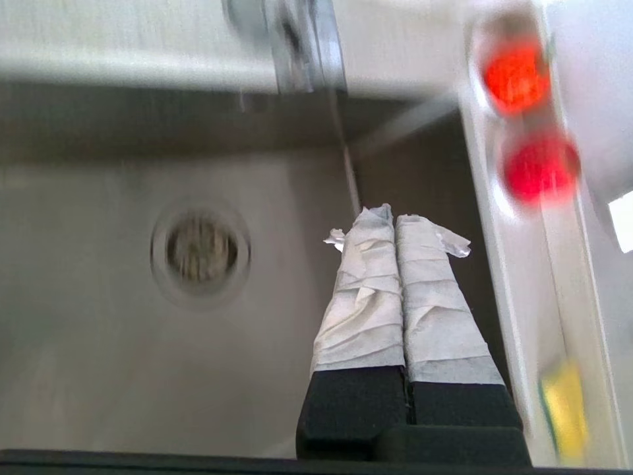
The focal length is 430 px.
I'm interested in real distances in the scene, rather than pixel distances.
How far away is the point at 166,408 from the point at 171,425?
0.067 feet

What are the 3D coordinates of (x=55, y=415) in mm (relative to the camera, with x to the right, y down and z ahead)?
(-245, 168, 418)

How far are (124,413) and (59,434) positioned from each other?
5.6cm

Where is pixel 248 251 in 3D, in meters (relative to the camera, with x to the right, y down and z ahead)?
(-0.083, 0.018, 0.535)

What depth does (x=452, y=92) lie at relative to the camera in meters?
0.478

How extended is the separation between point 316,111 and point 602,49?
1.125 ft

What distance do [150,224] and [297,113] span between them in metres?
0.198

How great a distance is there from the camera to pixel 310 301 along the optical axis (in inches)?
23.00

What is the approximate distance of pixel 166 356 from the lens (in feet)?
1.564

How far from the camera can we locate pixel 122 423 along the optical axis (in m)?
0.447

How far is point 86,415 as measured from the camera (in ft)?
1.413

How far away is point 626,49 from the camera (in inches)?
17.73

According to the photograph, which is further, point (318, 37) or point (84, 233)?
point (84, 233)

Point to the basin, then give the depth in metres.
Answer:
[57, 344], 0.424 metres

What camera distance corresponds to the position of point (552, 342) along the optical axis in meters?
0.523

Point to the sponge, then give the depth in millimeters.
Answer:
[564,410], 488 millimeters

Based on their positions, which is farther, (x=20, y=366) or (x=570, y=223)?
(x=570, y=223)

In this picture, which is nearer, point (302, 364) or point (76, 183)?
point (76, 183)

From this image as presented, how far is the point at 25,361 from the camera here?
0.409m
